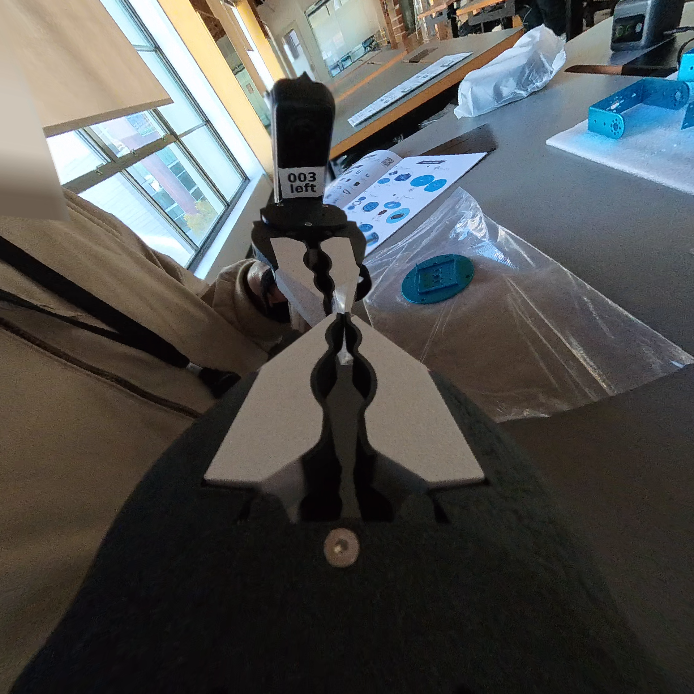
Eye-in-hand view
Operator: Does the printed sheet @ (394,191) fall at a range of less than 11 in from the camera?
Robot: no
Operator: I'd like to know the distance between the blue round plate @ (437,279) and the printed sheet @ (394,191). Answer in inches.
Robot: 11.6 in
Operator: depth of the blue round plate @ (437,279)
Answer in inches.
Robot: 12.8 in
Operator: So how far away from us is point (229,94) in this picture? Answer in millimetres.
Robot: 3837 mm
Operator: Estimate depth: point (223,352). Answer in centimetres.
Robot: 34.4 cm
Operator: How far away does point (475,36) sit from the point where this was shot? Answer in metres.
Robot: 1.130 m
